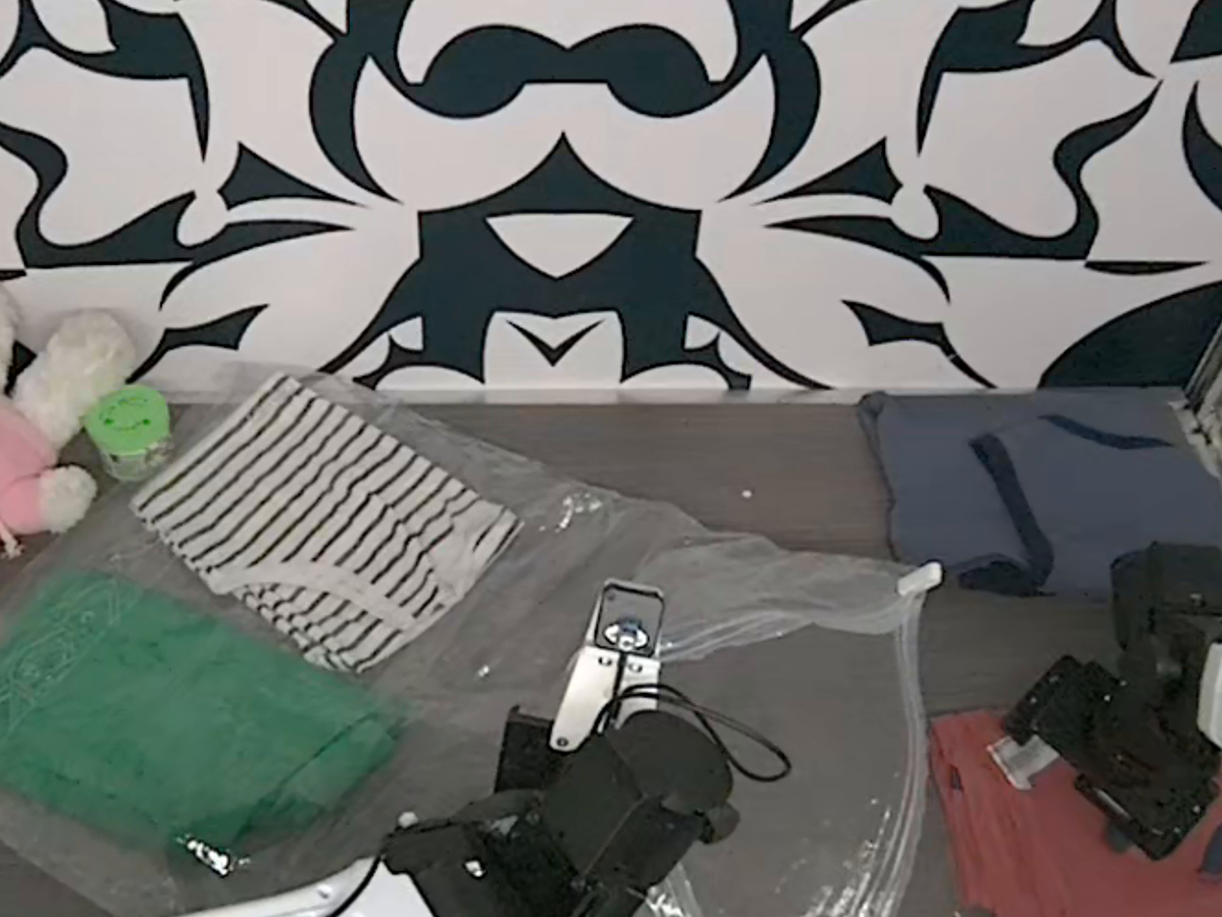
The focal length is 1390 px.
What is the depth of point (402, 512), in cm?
113.7
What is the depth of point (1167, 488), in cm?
114.2
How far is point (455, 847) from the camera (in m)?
0.626
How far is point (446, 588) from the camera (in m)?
1.078
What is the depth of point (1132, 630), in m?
0.822
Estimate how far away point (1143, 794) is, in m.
0.878
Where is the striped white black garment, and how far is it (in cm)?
(357, 542), 111.5 cm
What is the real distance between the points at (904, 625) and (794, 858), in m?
0.188
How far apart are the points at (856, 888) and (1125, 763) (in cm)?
18.7
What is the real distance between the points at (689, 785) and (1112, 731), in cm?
37.0
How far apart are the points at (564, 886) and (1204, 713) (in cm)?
34.9
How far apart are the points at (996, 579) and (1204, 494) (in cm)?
21.4
